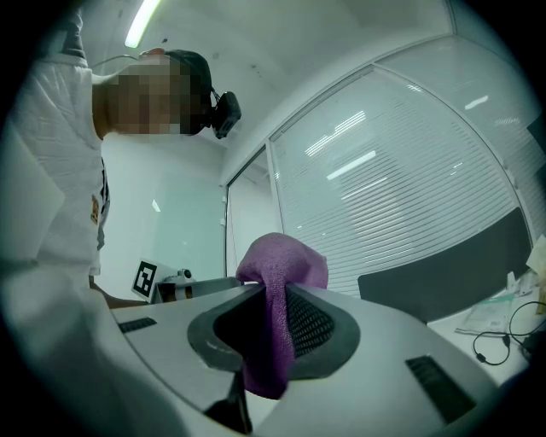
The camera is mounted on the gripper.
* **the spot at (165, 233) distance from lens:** 110.1 cm
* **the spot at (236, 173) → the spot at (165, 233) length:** 112.5 cm
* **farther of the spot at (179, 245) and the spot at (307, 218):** The spot at (179, 245)
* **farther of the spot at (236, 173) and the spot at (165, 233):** The spot at (236, 173)
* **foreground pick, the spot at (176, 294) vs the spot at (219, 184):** The spot at (176, 294)
